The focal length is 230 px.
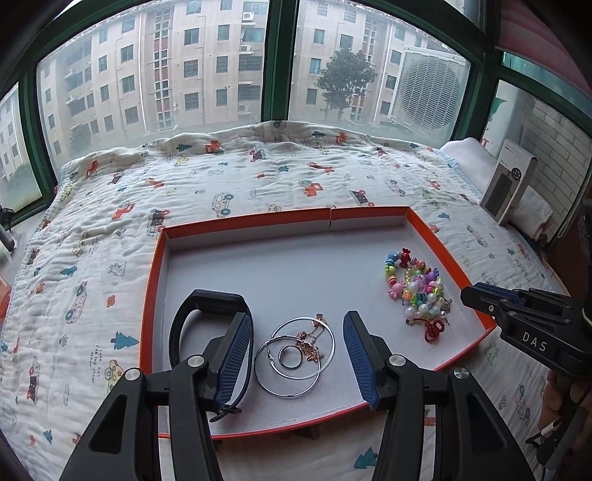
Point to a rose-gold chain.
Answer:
(313, 340)

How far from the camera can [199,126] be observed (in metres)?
0.39

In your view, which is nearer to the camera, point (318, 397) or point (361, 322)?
point (361, 322)

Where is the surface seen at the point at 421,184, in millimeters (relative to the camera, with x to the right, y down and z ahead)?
(240, -140, 376)

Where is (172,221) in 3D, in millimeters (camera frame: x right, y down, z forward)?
(-155, -46, 252)

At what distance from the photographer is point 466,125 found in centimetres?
48.6

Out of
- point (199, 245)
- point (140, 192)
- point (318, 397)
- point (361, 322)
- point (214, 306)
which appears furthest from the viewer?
point (140, 192)

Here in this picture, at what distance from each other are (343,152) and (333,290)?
13.55 inches

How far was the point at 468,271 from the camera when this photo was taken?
0.24m

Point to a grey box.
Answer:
(509,185)

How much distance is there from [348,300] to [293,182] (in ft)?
0.68

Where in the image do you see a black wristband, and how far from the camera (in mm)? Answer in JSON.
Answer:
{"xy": [211, 300], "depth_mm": 163}

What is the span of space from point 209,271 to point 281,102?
0.37m

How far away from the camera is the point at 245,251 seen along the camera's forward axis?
0.23m

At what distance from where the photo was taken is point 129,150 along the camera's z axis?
33.3cm

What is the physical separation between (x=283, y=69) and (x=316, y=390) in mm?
489

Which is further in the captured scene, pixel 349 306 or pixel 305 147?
pixel 305 147

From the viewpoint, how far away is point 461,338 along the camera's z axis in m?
0.17

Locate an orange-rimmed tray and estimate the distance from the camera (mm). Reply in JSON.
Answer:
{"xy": [244, 218], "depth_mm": 225}

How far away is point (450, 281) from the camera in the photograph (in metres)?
0.21

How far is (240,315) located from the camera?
0.374ft
